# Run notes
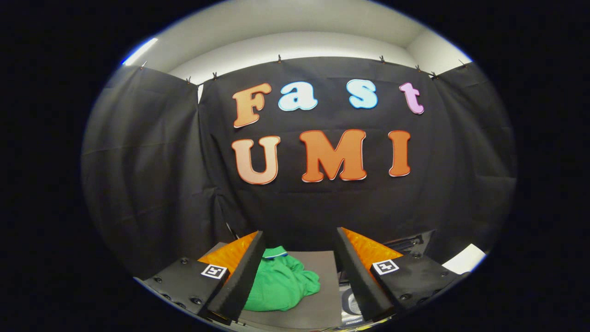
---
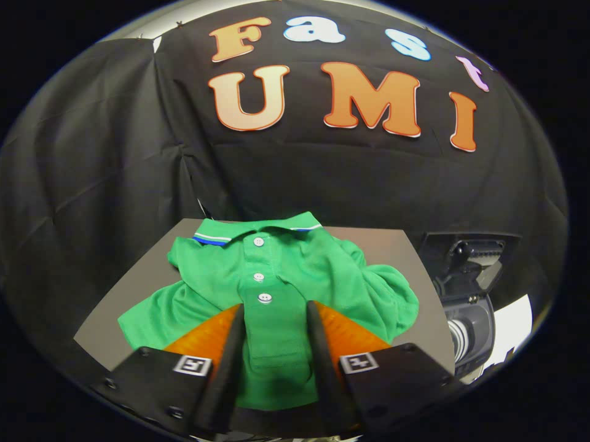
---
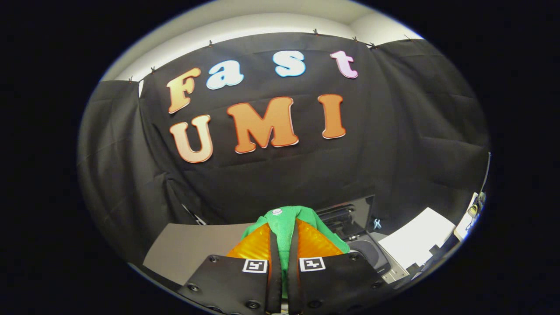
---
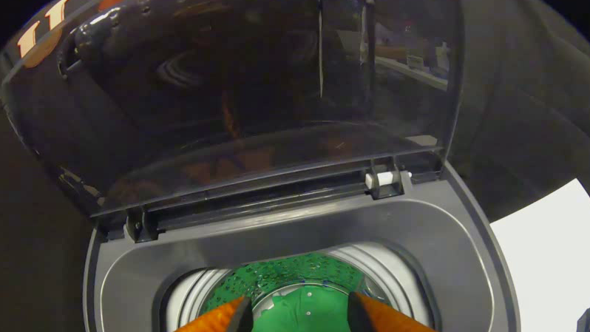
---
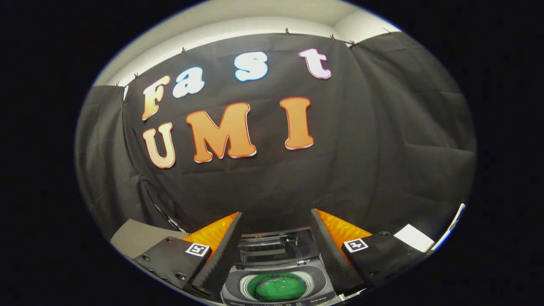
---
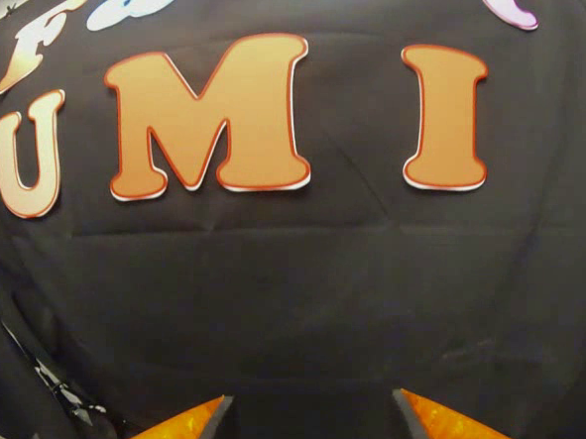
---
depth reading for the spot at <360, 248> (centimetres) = 57
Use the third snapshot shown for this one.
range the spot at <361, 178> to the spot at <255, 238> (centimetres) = 107
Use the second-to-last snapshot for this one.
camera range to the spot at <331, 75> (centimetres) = 67
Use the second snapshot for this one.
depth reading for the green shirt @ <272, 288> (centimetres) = 16
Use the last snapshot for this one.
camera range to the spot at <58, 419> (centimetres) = 72
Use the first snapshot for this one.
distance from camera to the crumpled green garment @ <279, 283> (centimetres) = 25
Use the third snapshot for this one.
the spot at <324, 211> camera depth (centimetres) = 47
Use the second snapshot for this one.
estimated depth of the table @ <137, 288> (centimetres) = 16
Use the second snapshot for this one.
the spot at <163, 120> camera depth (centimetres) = 61
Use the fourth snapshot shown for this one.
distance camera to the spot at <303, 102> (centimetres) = 19
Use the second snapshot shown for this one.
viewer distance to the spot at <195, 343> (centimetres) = 8
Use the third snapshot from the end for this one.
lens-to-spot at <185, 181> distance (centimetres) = 20
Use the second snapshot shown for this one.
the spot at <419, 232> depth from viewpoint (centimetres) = 85
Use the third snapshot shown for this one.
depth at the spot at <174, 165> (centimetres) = 85
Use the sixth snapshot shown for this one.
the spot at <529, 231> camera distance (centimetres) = 54
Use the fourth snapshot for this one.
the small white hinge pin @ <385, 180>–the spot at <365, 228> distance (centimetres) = 5
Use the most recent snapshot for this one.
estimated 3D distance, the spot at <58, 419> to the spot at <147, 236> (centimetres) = 97
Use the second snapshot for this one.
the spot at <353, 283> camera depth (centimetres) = 16
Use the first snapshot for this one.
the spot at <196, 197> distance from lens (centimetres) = 80
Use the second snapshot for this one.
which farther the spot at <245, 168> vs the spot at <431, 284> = spot at <245, 168>
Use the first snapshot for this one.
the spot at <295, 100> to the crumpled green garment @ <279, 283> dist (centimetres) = 99
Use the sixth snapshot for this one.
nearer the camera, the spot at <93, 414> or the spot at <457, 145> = spot at <457, 145>
